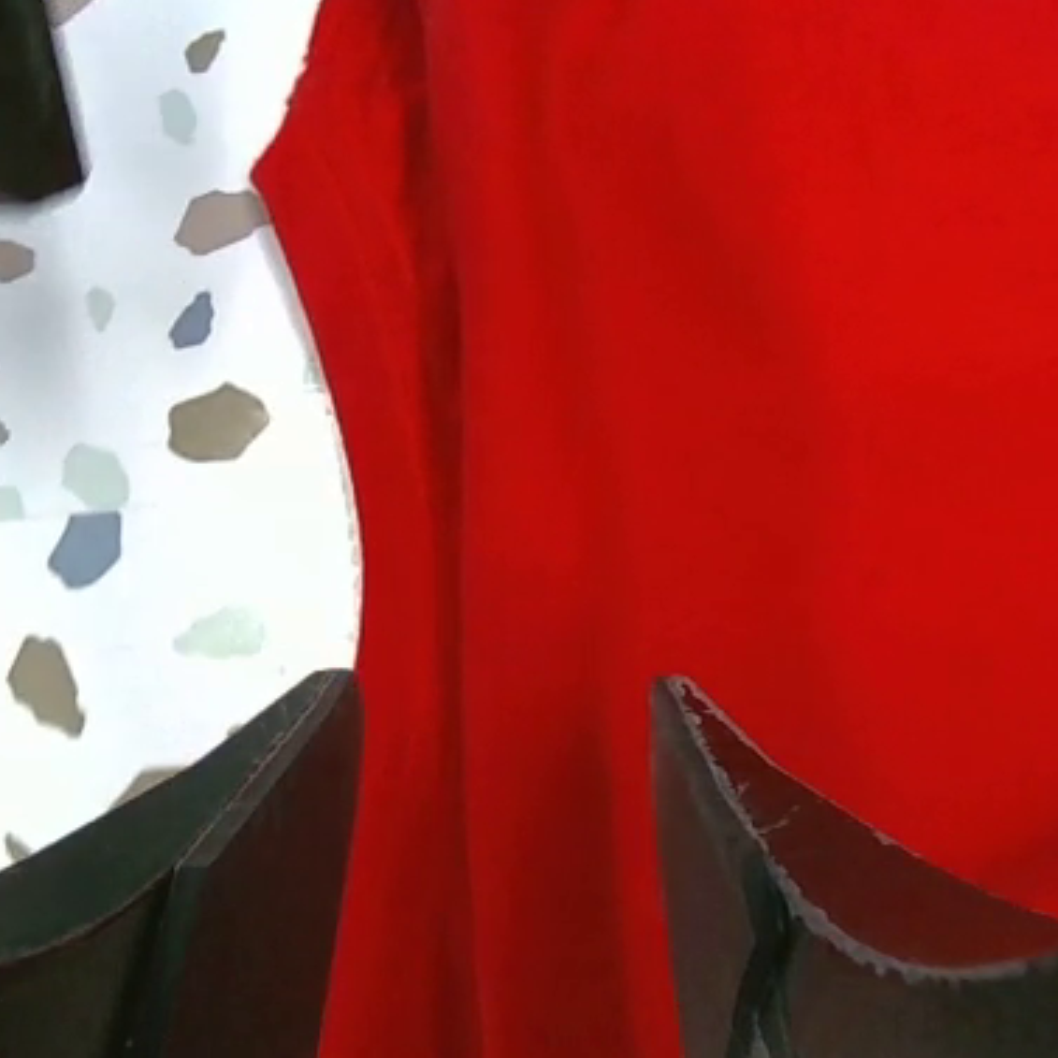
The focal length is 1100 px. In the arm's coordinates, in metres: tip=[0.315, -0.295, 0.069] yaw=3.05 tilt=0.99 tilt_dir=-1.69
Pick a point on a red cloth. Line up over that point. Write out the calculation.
Red cloth: at (910, 346)
Spot straight below the gripper: (502, 693)
Gap right in the image ~ 0.072 m
Gap up in the image ~ 0.061 m
Image right, in the arm's axes = (cos(yaw), sin(yaw)) = (cos(3.05), sin(3.05)) = (-0.996, 0.091)
Image up, in the arm's axes = (-sin(yaw), cos(yaw)) = (-0.091, -0.996)
Move = gap right * image right + gap up * image up = 0.072 * (-0.996, 0.091) + 0.061 * (-0.091, -0.996) = (-0.077, -0.054) m
Target = tip + move = (0.315, -0.295) + (-0.077, -0.054) = (0.238, -0.349) m
Distance to move = sqrt((-0.077)**2 + (-0.054)**2) = 0.094 m
Lined up before the move (within 0.02 m)? 0.094 >= 0.02, so no
